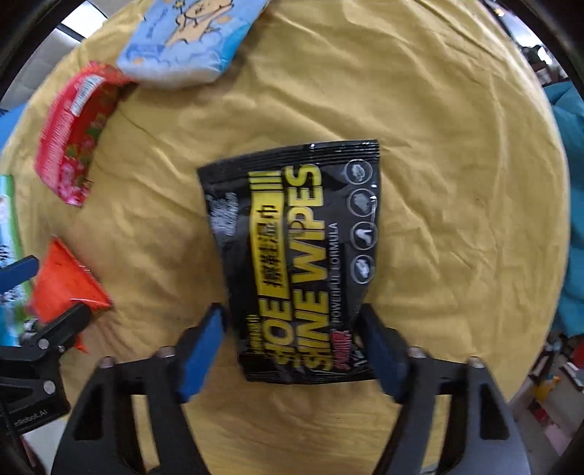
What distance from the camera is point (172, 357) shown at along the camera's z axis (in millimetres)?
69

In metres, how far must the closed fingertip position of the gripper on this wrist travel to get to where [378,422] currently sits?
0.134

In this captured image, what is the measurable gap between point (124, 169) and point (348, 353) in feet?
0.569

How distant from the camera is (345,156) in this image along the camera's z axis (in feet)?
0.290

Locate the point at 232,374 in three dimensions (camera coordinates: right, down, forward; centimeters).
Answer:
(-4.0, 8.6, 13.3)

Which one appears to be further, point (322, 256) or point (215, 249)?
point (215, 249)

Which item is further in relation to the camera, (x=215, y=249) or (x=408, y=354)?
(x=215, y=249)

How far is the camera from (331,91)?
89mm

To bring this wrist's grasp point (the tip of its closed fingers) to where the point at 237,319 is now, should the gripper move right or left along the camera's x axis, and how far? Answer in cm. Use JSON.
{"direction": "left", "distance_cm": 2.9}

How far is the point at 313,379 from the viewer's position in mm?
116

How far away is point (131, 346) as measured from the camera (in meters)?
0.138

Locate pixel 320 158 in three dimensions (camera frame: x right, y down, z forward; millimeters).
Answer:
(13, -39, 90)

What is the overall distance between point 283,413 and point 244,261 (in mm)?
126

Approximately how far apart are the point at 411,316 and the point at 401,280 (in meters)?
0.023

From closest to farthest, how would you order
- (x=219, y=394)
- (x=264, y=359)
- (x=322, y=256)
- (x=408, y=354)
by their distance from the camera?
1. (x=408, y=354)
2. (x=322, y=256)
3. (x=264, y=359)
4. (x=219, y=394)

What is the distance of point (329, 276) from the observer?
97 millimetres

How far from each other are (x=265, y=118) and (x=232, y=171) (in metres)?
0.031

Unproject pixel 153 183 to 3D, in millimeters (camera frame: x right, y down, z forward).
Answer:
(-80, -38, 110)

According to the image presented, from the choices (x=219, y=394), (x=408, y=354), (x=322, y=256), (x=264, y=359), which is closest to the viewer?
(x=408, y=354)

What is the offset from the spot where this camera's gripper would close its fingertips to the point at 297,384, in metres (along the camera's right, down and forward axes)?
(0.003, 0.054, 0.002)

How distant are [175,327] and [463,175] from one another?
0.196 meters

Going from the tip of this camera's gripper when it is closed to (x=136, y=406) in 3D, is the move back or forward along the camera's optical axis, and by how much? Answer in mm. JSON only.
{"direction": "forward", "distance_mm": 27}

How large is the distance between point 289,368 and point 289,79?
154mm

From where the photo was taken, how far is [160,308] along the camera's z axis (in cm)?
12.7

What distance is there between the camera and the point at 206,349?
86mm

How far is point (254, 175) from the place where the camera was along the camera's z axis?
0.095 m

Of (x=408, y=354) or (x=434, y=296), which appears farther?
(x=434, y=296)
